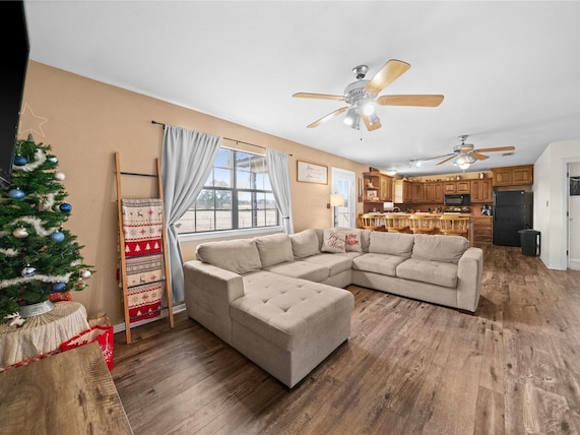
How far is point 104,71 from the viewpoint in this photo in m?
2.23

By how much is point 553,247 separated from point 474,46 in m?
5.04

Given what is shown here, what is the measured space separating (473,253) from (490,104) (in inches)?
73.1

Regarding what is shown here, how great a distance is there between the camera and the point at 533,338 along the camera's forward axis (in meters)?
2.30

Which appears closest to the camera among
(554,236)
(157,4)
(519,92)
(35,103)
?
(157,4)

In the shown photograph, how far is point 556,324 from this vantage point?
2557mm

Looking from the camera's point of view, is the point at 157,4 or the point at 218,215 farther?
the point at 218,215

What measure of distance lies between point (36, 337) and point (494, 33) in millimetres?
3837

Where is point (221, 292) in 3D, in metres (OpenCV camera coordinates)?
(-0.62, 0.68, 2.16)

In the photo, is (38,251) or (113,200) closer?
(38,251)

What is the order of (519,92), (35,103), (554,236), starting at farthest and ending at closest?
1. (554,236)
2. (519,92)
3. (35,103)

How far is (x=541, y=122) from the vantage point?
3593 millimetres

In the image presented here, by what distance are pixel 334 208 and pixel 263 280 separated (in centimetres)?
366

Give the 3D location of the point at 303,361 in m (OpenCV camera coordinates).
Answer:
(0.09, 1.05, 1.76)

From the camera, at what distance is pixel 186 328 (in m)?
2.54

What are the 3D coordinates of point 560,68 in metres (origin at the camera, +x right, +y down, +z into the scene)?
(2.44, -1.35, 2.20)

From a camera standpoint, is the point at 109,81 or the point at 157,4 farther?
the point at 109,81

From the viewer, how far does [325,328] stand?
1939 millimetres

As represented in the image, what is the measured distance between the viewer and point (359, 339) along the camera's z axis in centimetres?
230

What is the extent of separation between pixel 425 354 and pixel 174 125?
3550 mm

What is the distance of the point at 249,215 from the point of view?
13.0 feet

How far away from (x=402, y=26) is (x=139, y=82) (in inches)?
96.0

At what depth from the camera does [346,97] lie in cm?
224
